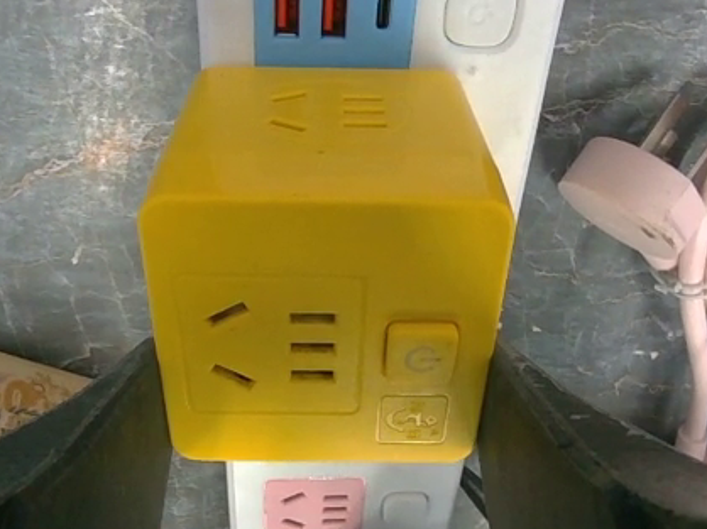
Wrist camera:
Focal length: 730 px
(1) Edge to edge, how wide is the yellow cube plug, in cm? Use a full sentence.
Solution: To fit around the yellow cube plug, the fingers should spread 5.8 centimeters.
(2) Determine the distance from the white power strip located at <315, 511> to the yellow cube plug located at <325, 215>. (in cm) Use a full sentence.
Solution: The distance from the white power strip located at <315, 511> to the yellow cube plug located at <325, 215> is 14.6 centimeters.
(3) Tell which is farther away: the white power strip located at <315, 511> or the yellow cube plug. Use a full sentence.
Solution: As for the white power strip located at <315, 511> and the yellow cube plug, the farther away is the white power strip.
